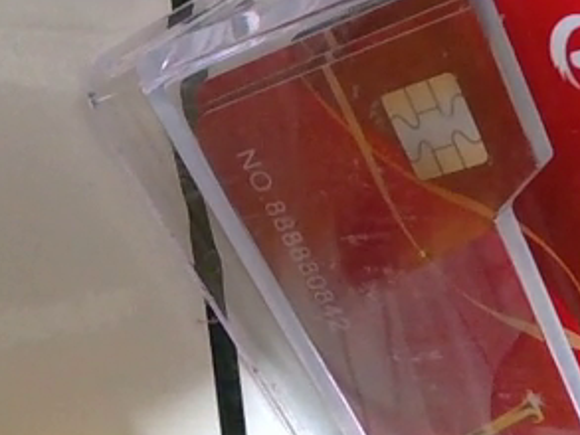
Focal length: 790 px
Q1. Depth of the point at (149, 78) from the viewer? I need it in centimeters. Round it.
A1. around 10 centimeters

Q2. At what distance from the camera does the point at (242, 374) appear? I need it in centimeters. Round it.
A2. around 11 centimeters

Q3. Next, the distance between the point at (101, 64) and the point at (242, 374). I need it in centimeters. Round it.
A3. around 5 centimeters

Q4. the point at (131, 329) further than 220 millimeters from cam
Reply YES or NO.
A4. NO

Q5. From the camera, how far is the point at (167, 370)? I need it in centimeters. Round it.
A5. around 10 centimeters

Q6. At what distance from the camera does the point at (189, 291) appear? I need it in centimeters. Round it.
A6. around 10 centimeters

